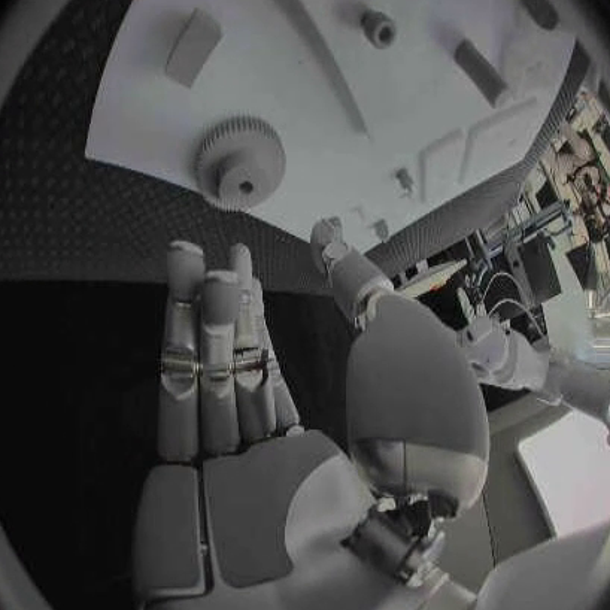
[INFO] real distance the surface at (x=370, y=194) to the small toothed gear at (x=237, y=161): 16.1 centimeters
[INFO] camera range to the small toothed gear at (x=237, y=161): 10.4 centimeters
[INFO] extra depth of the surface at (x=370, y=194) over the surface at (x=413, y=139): 6.4 centimeters
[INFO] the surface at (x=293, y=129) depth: 11.6 centimeters
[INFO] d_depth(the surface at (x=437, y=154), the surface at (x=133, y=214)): 4.5 centimeters
